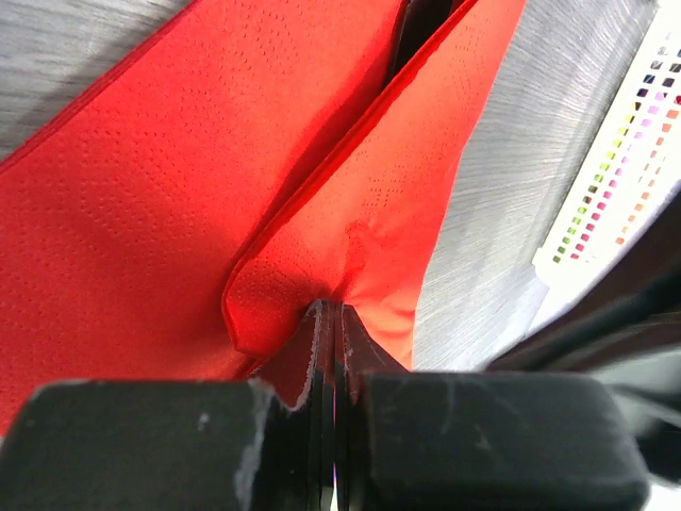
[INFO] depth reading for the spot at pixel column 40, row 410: 3.2 centimeters
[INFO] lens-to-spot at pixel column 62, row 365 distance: 8.8 centimeters
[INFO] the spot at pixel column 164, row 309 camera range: 10.1 centimeters
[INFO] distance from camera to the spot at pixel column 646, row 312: 14.0 centimeters
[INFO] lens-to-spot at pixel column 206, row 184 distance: 9.4 centimeters
